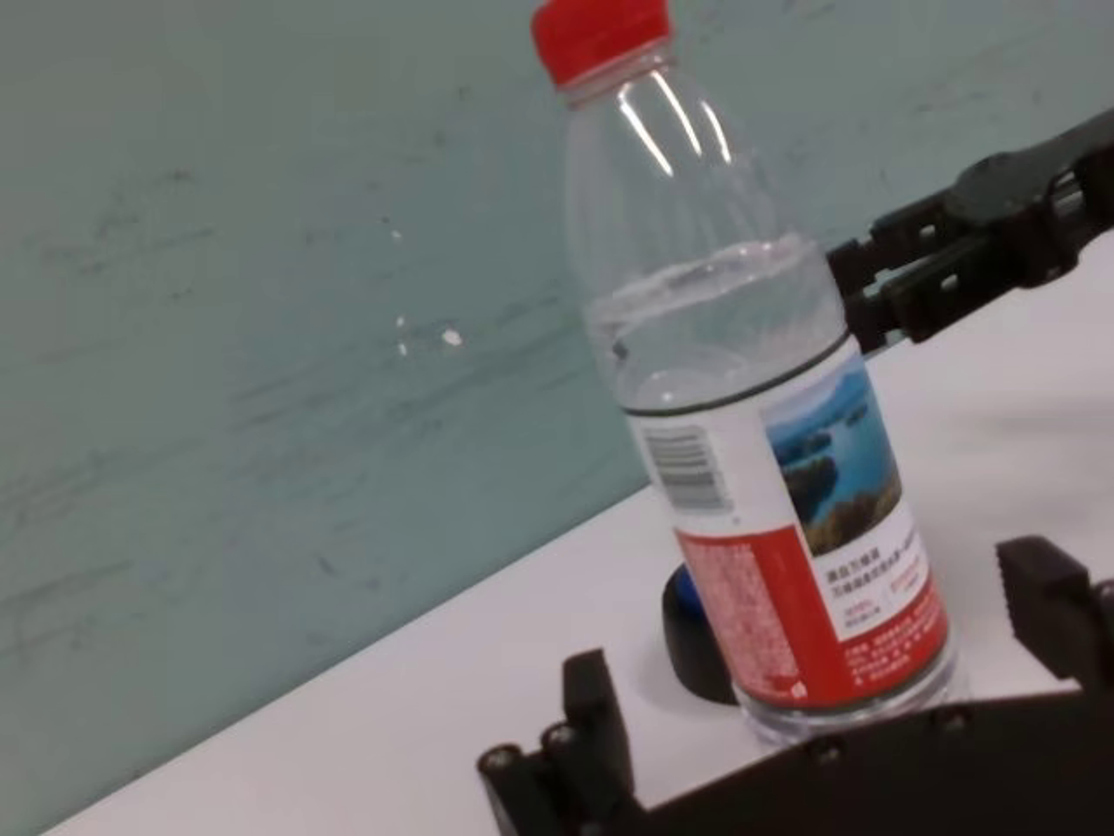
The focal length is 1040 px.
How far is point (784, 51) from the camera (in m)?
0.61
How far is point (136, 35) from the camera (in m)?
0.46
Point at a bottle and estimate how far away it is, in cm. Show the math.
Position in the image: (728, 356)
Edge pixels: (617, 398), (844, 314)
Apparent size = sqrt((844 - 617)^2 + (398 - 314)^2) = 242 px
True size: about 6.1 cm
Distance = focal length * true size / apparent size = 1040 * 6.1 / 242 = 26.2 cm
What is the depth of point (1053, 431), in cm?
47.5
